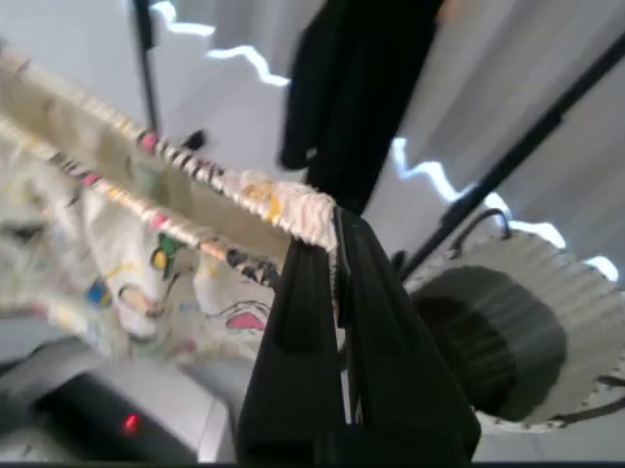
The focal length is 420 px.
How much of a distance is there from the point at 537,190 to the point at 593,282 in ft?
1.83

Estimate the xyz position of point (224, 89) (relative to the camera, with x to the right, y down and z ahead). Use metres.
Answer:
(-0.299, -0.495, 1.423)

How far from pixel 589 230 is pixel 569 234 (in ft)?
0.18

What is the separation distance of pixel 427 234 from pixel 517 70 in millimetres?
506

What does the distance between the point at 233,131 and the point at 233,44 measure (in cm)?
38.3

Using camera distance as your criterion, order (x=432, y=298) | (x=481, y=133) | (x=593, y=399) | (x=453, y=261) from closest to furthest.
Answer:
(x=593, y=399) → (x=453, y=261) → (x=432, y=298) → (x=481, y=133)

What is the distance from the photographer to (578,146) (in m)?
1.17

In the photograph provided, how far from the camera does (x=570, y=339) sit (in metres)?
0.89

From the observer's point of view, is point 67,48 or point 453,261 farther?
point 67,48

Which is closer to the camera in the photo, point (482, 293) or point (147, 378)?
point (147, 378)

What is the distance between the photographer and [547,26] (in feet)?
3.28

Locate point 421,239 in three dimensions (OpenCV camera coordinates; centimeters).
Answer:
(33.2, 1.8, 129.9)

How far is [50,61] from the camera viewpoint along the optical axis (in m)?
1.31

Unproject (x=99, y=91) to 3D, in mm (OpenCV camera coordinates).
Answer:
(-679, -455, 1308)

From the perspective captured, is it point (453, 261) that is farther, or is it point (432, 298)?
point (432, 298)

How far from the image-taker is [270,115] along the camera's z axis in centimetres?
141.1

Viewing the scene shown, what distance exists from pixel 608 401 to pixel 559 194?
2.489 ft

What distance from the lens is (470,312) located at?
1.06 m

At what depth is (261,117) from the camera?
139.9 centimetres

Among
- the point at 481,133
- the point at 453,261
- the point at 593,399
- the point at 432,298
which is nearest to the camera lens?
the point at 593,399

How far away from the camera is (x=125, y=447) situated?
2.210 feet

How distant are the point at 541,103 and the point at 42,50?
1520 mm

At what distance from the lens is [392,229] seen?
4.283ft
